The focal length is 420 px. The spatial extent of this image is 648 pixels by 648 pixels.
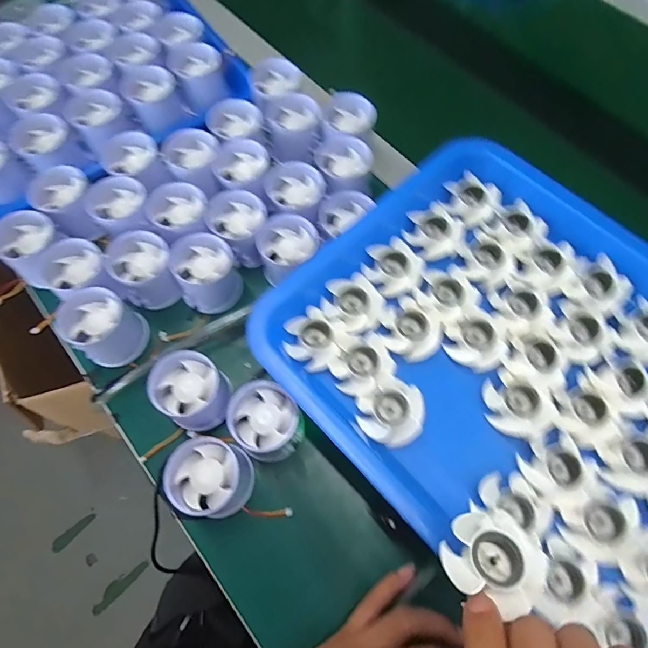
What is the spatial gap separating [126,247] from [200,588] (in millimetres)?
355

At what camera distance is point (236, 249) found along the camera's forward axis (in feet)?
1.285

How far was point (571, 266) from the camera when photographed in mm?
316

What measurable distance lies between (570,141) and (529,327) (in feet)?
3.176

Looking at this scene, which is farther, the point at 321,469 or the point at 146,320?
the point at 146,320

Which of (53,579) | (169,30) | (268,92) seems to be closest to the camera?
(268,92)

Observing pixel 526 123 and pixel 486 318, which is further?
pixel 526 123

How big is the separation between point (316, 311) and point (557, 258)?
0.610ft

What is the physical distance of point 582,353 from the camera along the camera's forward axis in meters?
0.295

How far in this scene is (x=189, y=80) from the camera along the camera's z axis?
1.515 ft

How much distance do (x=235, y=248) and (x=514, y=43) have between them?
91.3 centimetres

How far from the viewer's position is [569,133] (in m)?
1.014

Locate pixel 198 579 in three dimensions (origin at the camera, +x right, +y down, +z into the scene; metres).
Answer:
(-0.133, 0.271, 0.448)

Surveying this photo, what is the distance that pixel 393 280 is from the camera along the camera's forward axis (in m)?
0.319

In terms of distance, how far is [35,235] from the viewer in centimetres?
38.9

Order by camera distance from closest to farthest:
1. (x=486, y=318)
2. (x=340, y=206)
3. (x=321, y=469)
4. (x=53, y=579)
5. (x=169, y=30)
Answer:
(x=486, y=318) → (x=321, y=469) → (x=340, y=206) → (x=169, y=30) → (x=53, y=579)

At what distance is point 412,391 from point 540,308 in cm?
11.4

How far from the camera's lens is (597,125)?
3.151 feet

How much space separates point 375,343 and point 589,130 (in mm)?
1007

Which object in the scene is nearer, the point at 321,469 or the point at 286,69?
the point at 321,469

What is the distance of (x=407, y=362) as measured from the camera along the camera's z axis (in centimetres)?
30.6

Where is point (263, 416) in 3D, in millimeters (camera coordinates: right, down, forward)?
(-46, 71, 320)

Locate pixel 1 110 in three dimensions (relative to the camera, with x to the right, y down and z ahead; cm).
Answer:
(-32.9, -21.9, 43.1)
